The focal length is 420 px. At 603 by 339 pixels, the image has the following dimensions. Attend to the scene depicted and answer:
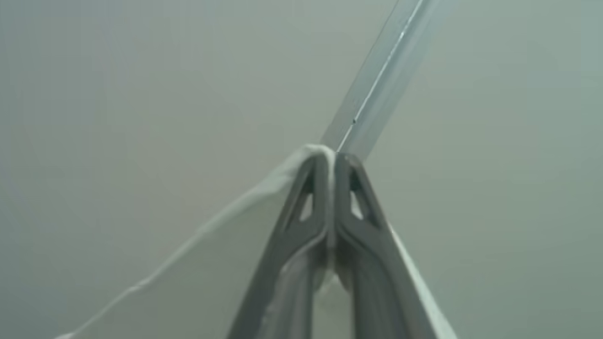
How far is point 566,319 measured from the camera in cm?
78.8

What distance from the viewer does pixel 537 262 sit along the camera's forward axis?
72.1 cm

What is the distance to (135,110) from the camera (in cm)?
44.8

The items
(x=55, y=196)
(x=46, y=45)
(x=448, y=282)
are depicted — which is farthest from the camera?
(x=448, y=282)

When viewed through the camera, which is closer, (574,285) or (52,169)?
(52,169)

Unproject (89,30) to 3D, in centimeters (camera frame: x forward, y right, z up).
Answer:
(41.0, -21.4, 14.0)

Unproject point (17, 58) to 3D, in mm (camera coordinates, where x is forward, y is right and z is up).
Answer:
(393, -275, 107)

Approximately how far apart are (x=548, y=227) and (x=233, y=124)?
57.1 centimetres

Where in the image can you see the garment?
(176, 310)

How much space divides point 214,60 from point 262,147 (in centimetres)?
12.1

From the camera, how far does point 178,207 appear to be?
498 mm

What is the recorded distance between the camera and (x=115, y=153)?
0.453 meters

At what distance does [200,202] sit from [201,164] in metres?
0.048

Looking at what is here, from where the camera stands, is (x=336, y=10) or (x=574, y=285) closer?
(x=336, y=10)

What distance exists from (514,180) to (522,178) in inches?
0.64

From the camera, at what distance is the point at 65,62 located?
410 mm

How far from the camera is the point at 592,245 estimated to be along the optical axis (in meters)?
0.750

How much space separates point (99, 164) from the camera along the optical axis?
449 mm
